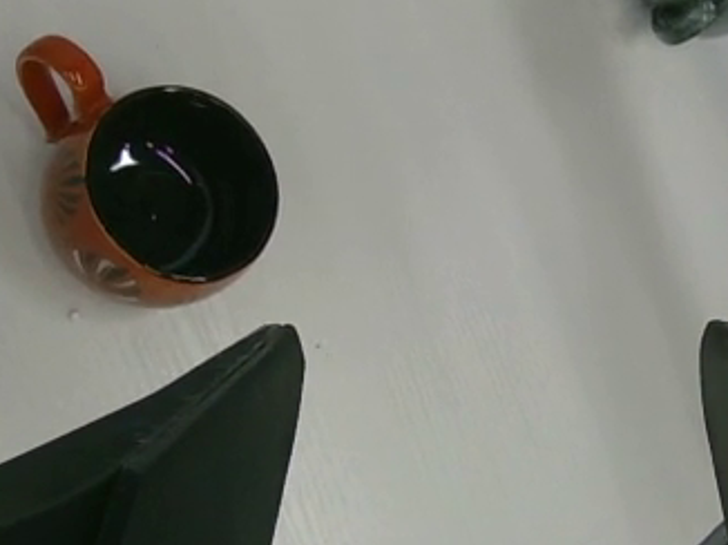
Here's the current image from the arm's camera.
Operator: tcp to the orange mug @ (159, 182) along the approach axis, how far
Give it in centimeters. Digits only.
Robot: 15.7
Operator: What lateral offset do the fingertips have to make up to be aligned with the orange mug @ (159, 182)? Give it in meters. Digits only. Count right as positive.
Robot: -0.135
